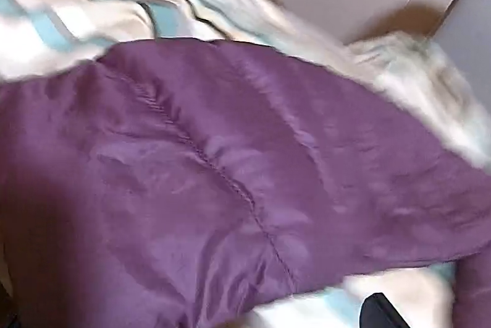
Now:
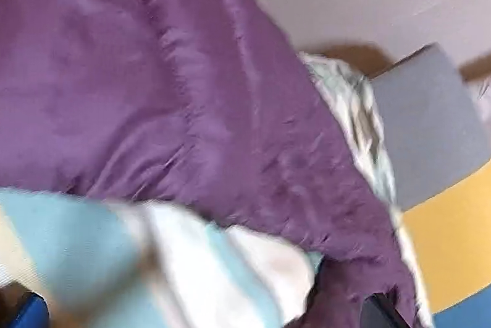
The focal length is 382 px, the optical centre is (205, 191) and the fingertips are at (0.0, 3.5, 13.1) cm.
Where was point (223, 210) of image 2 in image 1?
[330, 275]
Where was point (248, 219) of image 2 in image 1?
[361, 267]
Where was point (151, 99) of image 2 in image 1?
[220, 219]
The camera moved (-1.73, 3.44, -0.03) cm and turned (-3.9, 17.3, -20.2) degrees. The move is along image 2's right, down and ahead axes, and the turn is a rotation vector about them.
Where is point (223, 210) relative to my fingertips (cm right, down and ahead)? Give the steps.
Match in image 1: (330, 275)
Lens distortion: too large to triangulate
Depth ≈ 19.8 cm
Right of the camera = (x − centre x) × depth / focal length = (223 − 205) × 19.8 / 382 = 0.9 cm
Down from the camera = (y − centre y) × depth / focal length = (210 − 191) × 19.8 / 382 = 1.0 cm
Offset = (right, down, depth) − fingertips = (0.9, 1.0, 19.8) − (0.0, 3.5, 13.1) = (0.9, -2.5, 6.7) cm
Between the fingers? no
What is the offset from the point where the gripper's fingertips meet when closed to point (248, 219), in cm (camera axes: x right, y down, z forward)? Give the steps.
Match in image 1: (361, 267)
Lens distortion: too large to triangulate
Depth ≈ 22.2 cm
Right of the camera = (x − centre x) × depth / focal length = (248 − 205) × 22.2 / 382 = 2.5 cm
Down from the camera = (y − centre y) × depth / focal length = (219 − 191) × 22.2 / 382 = 1.6 cm
Offset = (right, down, depth) − fingertips = (2.5, 1.6, 22.2) − (0.0, 3.5, 13.1) = (2.5, -1.9, 9.1) cm
Between the fingers? no
